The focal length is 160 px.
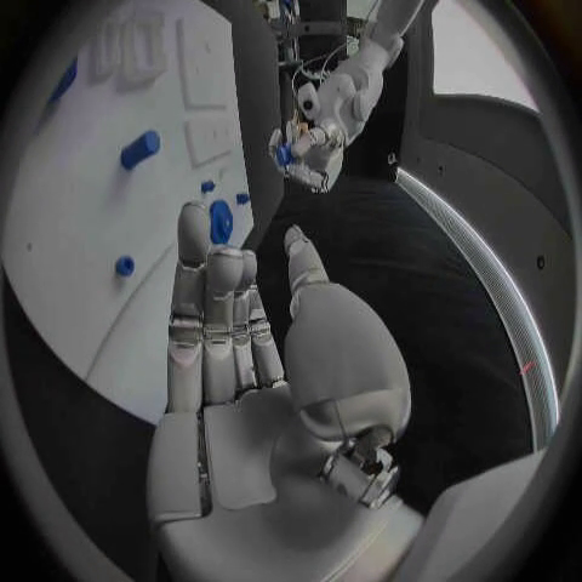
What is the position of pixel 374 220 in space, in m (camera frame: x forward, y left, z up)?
(1.429, -0.866, 0.559)

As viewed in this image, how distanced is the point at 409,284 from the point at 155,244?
1234 mm

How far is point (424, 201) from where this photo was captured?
1794mm

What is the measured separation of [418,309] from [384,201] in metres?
1.51

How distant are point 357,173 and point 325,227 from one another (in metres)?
2.12

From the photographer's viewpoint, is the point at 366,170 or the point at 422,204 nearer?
the point at 422,204

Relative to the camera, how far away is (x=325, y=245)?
44.14 inches

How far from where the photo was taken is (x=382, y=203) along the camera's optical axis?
5.741ft

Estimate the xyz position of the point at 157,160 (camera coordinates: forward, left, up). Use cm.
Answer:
(12.6, 14.3, 11.5)

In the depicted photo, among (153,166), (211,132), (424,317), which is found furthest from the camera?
(424,317)

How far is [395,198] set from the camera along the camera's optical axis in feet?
6.39

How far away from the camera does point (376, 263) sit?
40.49 inches

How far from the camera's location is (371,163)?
2433 millimetres

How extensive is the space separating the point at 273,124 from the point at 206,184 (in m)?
0.46

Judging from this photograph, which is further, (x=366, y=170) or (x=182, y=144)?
(x=366, y=170)

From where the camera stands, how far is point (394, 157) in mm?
2293

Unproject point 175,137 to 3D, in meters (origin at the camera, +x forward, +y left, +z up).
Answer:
(0.141, 0.137, 0.152)

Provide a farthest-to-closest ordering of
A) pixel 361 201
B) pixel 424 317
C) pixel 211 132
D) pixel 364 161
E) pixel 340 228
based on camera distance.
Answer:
pixel 364 161
pixel 361 201
pixel 340 228
pixel 424 317
pixel 211 132

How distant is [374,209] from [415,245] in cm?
59.4

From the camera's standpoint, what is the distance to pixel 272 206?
0.57 metres

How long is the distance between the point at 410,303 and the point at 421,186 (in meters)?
2.15

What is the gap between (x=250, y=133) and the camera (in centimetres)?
34.7

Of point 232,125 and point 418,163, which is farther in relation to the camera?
point 418,163
